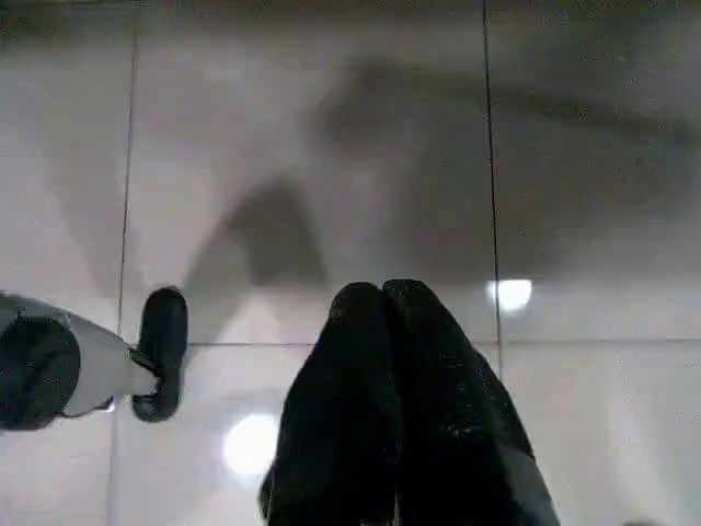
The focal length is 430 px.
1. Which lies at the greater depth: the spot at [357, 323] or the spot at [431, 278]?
The spot at [431, 278]
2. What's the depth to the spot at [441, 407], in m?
About 0.082 m
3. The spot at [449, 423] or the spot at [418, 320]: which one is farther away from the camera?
The spot at [418, 320]
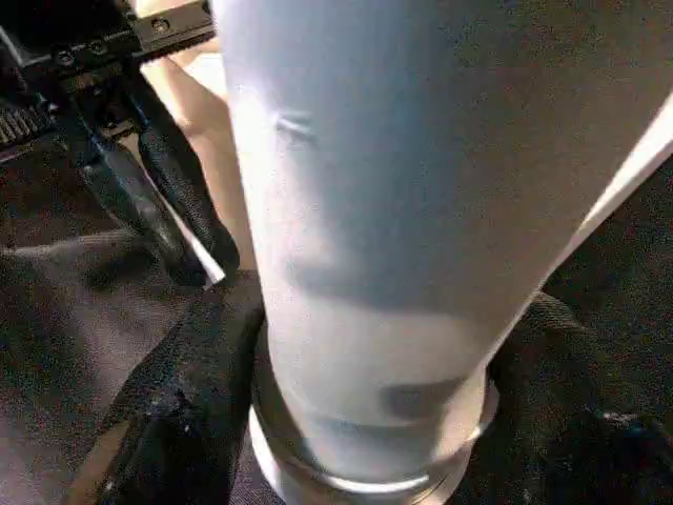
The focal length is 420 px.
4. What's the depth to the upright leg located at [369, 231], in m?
About 0.049 m
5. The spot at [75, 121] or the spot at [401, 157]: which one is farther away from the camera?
The spot at [75, 121]
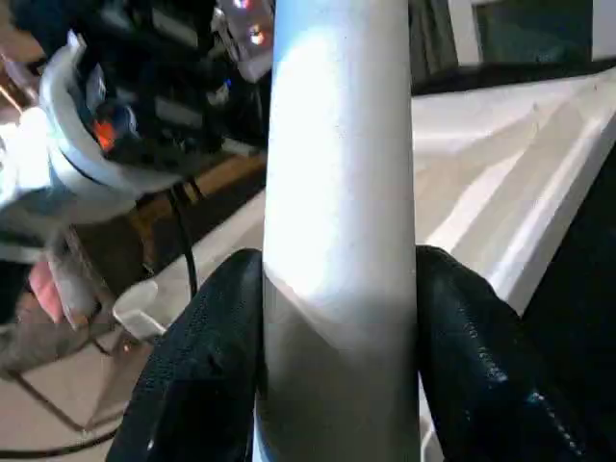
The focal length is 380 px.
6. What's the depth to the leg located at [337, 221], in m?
About 0.082 m
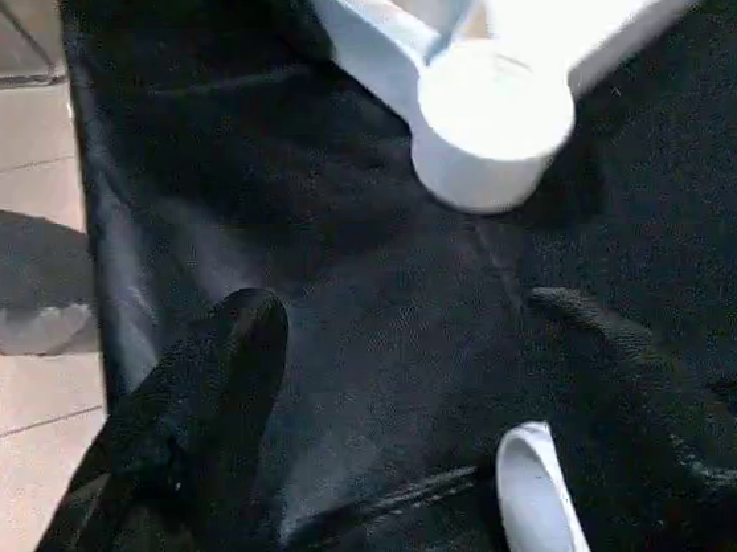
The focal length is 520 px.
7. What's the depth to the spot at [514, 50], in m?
About 0.217 m
